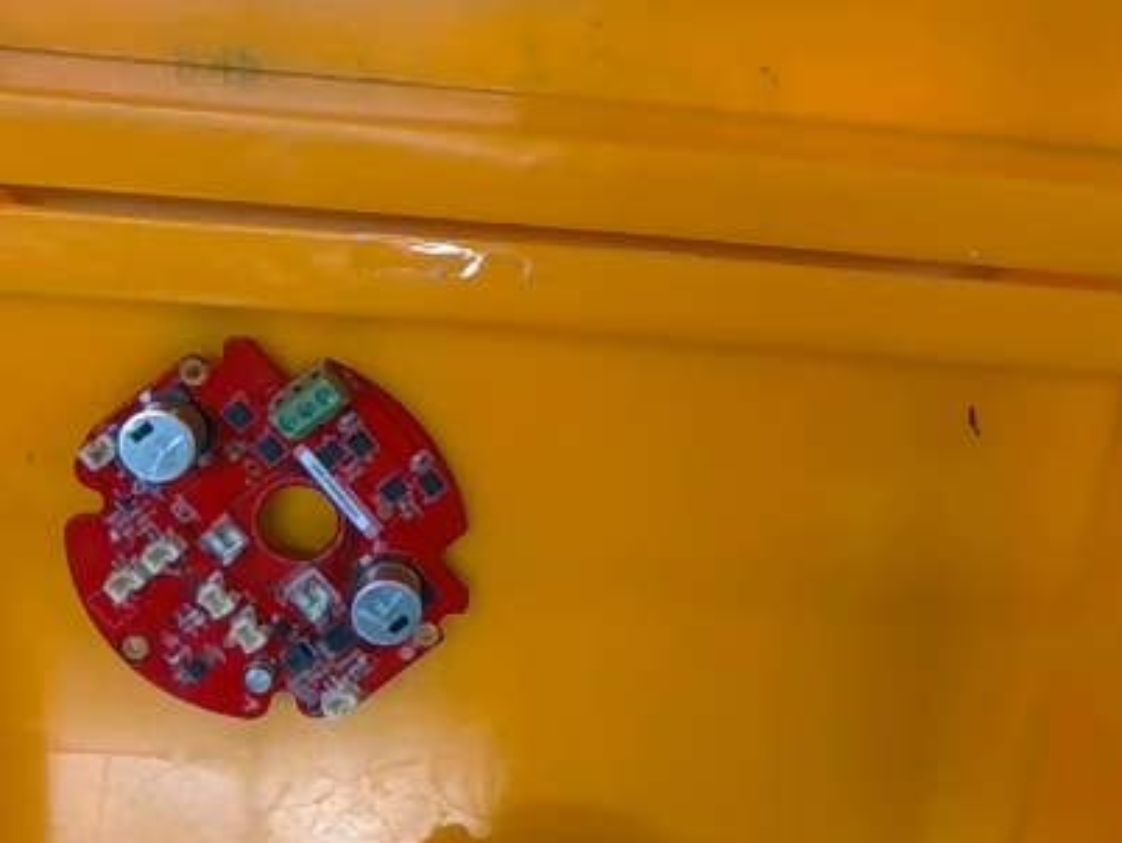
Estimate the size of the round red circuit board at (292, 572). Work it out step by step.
Actual span ~ 9.1 cm
Edge pixels: (150, 382), (378, 686)
Span in the image = sqrt((378 - 150)**2 + (686 - 382)**2) = 380 px
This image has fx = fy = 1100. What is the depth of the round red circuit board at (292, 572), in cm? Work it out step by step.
Distance from the camera = focal length * actual span / span in the image = 1100 * 9.1 / 380 = 26.3 cm
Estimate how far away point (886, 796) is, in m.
0.31
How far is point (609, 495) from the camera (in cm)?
27.3
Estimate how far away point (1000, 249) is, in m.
0.19
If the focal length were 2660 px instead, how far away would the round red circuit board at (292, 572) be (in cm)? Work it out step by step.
Distance from the camera = focal length * actual span / span in the image = 2660 * 9.1 / 380 = 63.7 cm
